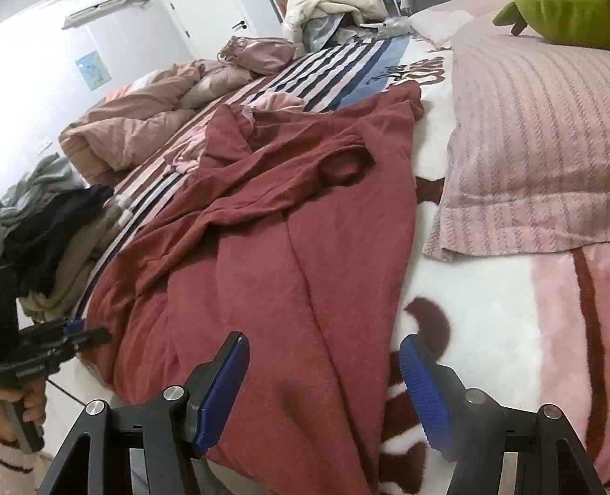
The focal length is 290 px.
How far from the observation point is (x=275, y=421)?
124 millimetres

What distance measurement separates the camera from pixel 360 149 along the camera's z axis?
244 mm

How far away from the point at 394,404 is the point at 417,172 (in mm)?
192

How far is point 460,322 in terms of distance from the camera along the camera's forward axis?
0.129 meters

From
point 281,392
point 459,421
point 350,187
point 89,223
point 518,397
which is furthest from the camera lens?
point 89,223

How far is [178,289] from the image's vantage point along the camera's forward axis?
23.4 centimetres

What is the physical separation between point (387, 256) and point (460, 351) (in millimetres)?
73

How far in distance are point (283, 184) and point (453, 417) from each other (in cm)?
23.1

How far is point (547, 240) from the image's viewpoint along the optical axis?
0.408 feet

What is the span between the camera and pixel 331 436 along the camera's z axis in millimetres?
112

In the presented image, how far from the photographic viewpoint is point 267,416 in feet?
0.417

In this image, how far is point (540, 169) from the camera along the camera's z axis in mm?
126

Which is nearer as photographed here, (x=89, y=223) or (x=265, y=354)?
(x=265, y=354)

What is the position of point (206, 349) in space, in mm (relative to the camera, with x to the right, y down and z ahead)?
(-68, 68, 177)

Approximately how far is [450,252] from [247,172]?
0.723 ft

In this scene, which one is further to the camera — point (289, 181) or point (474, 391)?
point (289, 181)

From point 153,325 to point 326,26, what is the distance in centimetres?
188.9

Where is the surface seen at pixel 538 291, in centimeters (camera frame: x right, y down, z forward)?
(12.5, 2.2, 11.5)

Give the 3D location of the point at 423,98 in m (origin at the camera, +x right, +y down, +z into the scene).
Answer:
(0.164, -0.216, 0.345)

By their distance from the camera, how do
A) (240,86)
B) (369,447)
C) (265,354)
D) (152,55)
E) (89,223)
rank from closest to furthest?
(369,447) → (265,354) → (89,223) → (240,86) → (152,55)

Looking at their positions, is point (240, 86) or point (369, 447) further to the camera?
point (240, 86)

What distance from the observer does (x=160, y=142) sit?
81.3 centimetres

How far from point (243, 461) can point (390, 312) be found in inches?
4.44
